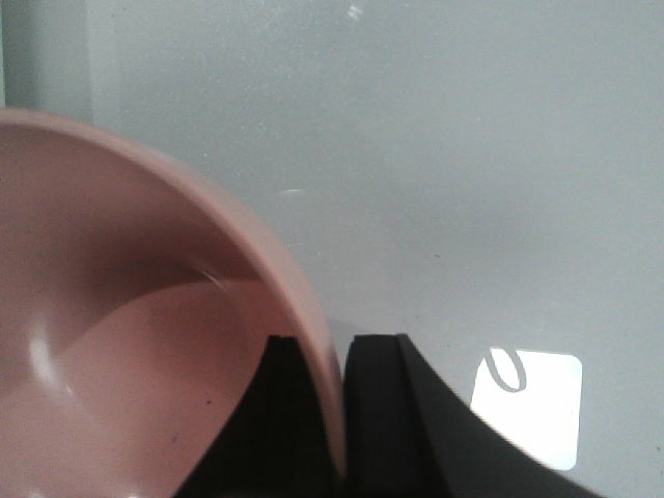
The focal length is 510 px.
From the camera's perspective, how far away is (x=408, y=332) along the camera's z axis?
0.697ft

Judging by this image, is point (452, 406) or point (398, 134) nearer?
point (452, 406)

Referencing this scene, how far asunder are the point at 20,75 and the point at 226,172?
0.111m

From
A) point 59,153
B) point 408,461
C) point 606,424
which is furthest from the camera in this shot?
point 606,424

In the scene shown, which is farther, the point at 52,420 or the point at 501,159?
the point at 501,159

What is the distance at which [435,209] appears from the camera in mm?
211

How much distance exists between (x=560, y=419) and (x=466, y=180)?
0.334 ft

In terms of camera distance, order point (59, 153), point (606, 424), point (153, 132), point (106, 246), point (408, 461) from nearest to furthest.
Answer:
point (408, 461)
point (59, 153)
point (106, 246)
point (606, 424)
point (153, 132)

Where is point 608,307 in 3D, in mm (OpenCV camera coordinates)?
(108, 27, 200)

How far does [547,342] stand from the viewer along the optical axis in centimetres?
20.4

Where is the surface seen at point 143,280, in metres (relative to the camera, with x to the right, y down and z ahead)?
(-0.062, 0.015, 0.170)

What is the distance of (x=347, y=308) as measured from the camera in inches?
8.52

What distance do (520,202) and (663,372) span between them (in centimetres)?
8.4

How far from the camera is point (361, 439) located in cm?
8.3

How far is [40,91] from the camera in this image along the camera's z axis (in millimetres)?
243

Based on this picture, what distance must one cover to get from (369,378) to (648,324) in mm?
151

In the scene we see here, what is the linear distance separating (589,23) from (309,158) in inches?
4.81

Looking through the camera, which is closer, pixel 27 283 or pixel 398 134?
pixel 27 283

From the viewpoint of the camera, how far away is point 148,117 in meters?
0.234

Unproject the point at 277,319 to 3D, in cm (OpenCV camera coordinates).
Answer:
(-1.7, 2.7, 16.5)

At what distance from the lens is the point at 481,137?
0.208 meters

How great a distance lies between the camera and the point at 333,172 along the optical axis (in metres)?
0.218

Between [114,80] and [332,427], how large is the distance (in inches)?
8.20
